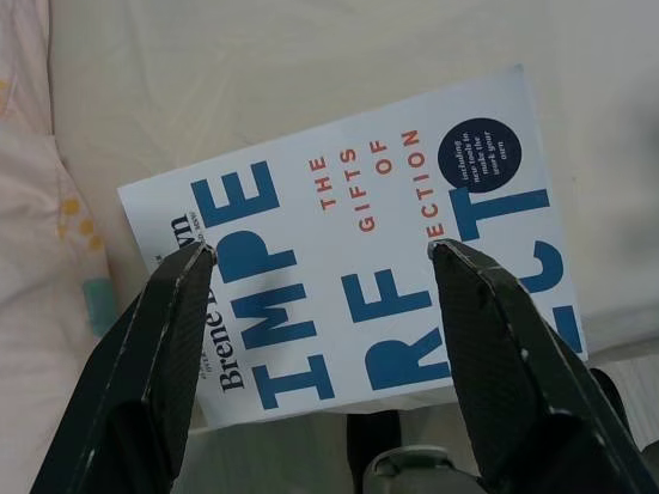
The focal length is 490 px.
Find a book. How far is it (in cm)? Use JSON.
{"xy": [321, 218], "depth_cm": 24.4}
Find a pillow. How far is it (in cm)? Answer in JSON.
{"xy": [10, 299], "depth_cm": 24.3}
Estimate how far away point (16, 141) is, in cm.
27.2
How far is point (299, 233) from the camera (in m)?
0.246
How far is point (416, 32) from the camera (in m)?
0.300
